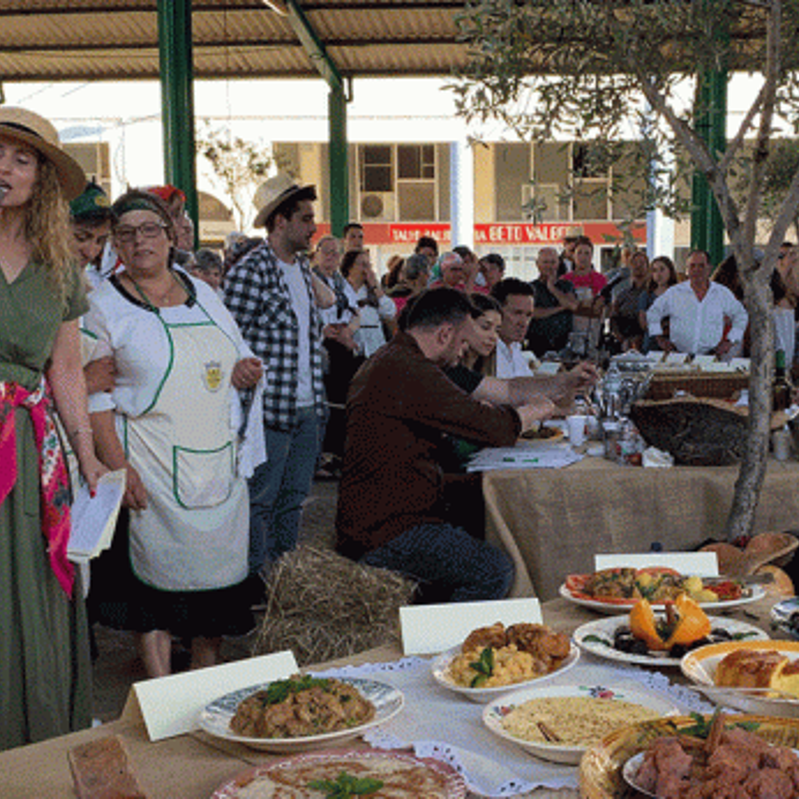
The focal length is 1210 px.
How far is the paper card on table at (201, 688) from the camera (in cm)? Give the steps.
Opposite edges: (125, 709), (298, 672)
Actual size ≈ 26.5 cm
Apparent size = √((298 − 125)² + (709 − 672)²) = 177 px
Distance = focal length × actual size / apparent size = 1210 × 26.5 / 177 = 181.2 cm
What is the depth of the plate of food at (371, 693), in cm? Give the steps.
Opposite edges: (198, 728), (402, 694)
Actual size ≈ 29.5 cm
Apparent size = √((402 − 198)² + (728 − 694)²) = 207 px
Distance = focal length × actual size / apparent size = 1210 × 29.5 / 207 = 172.4 cm
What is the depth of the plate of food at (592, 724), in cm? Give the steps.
Opposite edges: (482, 714), (676, 714)
Actual size ≈ 28.4 cm
Apparent size = 676 − 482 = 194 px
Distance = focal length × actual size / apparent size = 1210 × 28.4 / 194 = 177.1 cm
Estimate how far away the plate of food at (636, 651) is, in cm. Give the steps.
Opposite edges: (571, 637), (766, 637)
Actual size ≈ 34.2 cm
Apparent size = 766 − 571 = 195 px
Distance = focal length × actual size / apparent size = 1210 × 34.2 / 195 = 212.2 cm
